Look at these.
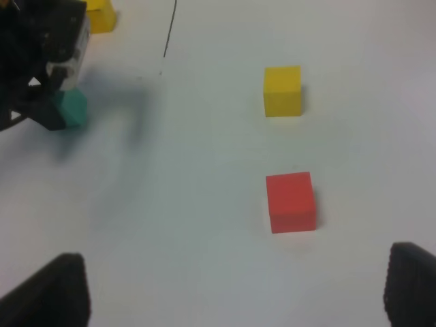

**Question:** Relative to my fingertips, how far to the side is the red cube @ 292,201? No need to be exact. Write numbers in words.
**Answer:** Three inches to the right

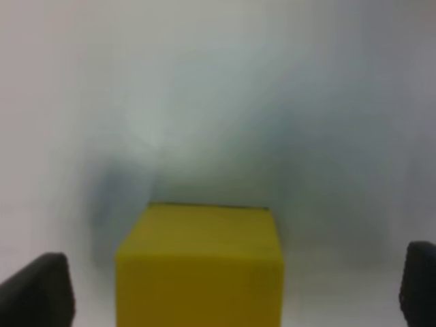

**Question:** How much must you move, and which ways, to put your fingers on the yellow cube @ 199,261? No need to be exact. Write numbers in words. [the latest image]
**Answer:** Zero inches to the left; one inch up; one inch back

